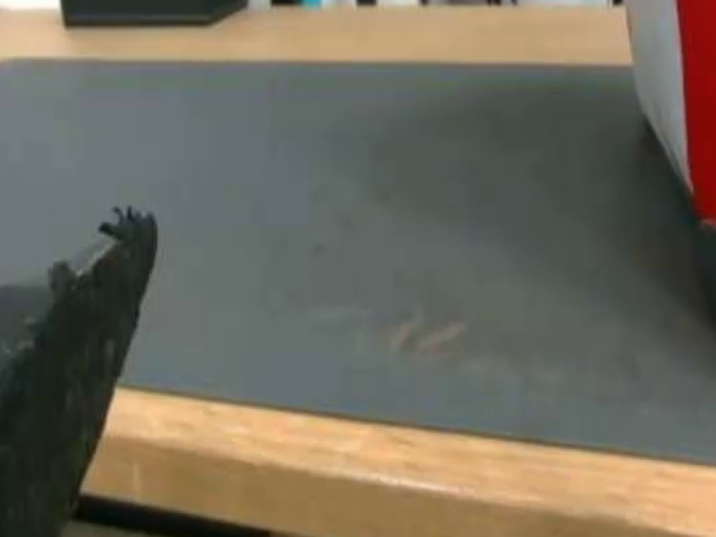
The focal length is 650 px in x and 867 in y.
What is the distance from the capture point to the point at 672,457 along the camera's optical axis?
0.21 m

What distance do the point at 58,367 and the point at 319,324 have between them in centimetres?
18.7

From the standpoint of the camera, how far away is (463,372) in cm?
24.8

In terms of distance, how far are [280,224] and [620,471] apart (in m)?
0.20

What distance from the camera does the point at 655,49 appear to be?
0.917 ft

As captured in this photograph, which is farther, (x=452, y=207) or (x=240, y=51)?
(x=240, y=51)

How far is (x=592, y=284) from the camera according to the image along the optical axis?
285 millimetres

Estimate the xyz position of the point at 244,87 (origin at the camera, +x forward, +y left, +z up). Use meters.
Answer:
(0.547, 0.095, 0.116)

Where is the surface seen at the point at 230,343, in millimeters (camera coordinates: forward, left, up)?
(270, 52, -23)

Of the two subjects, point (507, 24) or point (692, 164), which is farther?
point (507, 24)

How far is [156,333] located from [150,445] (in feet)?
0.17

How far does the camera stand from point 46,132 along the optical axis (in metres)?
0.49

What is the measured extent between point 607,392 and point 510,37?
45.7 centimetres

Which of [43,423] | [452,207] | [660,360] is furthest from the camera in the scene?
[452,207]

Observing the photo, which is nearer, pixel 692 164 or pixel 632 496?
pixel 632 496

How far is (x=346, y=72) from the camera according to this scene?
56.5 cm

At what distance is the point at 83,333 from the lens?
99 mm

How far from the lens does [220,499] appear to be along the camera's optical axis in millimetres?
237

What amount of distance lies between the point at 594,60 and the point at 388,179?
0.27 metres

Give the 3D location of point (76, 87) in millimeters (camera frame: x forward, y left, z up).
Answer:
(579, 249, 122)

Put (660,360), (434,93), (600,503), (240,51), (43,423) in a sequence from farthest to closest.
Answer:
(240,51)
(434,93)
(660,360)
(600,503)
(43,423)

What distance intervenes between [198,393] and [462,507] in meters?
0.10

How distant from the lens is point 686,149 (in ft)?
0.85
